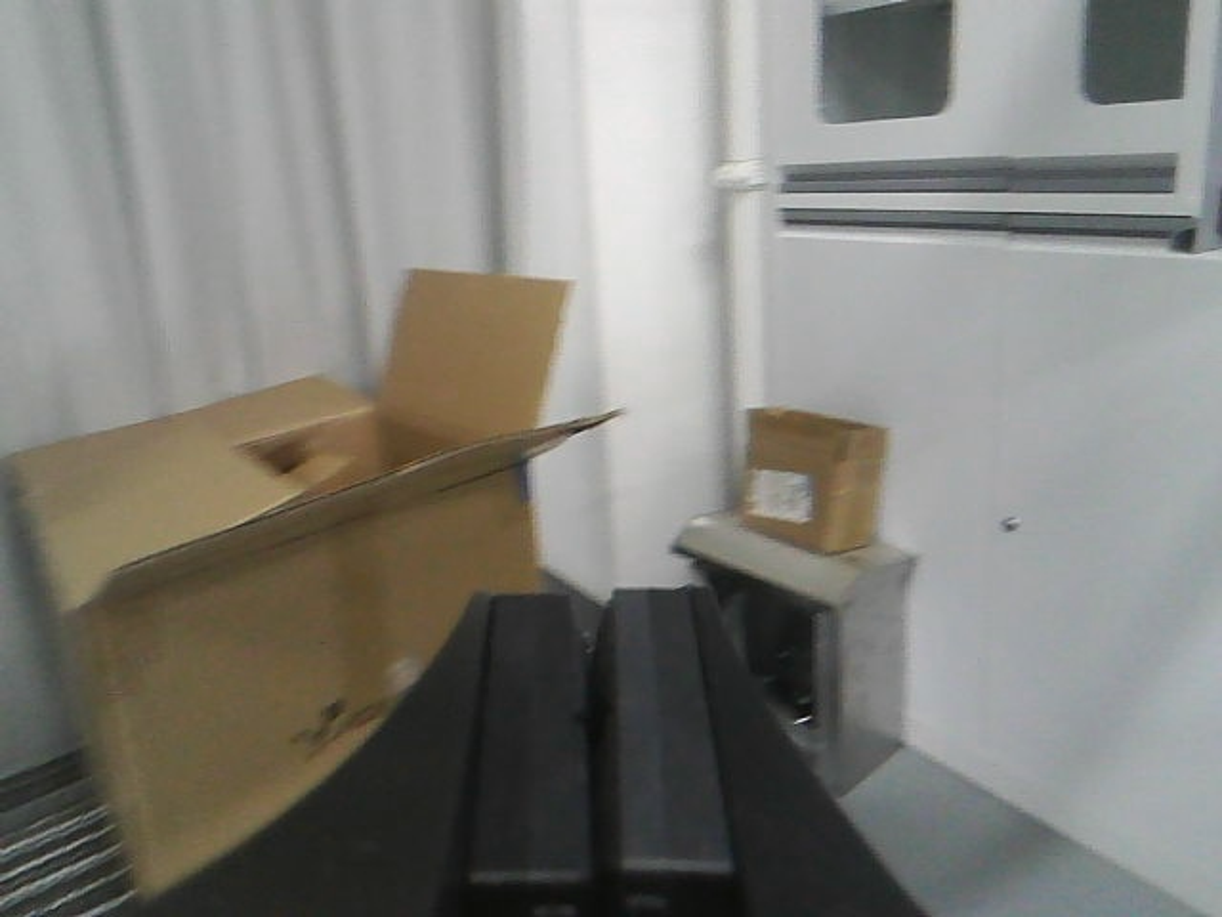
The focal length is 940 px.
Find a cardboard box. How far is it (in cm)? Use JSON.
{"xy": [812, 488], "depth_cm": 148.4}
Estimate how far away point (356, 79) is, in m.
1.47
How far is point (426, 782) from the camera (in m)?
0.08
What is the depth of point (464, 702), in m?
0.09
